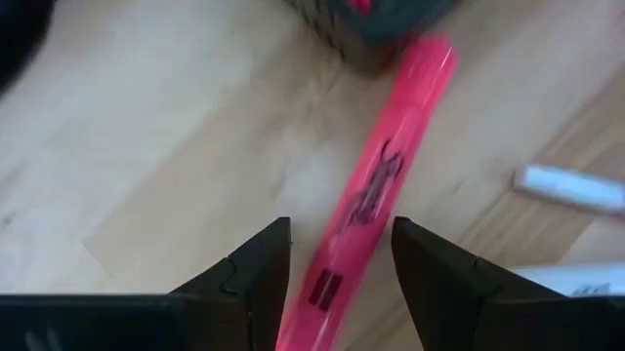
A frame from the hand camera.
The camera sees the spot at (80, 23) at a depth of 13.5 centimetres.
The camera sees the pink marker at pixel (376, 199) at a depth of 10.1 centimetres.
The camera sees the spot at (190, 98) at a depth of 12.6 centimetres.
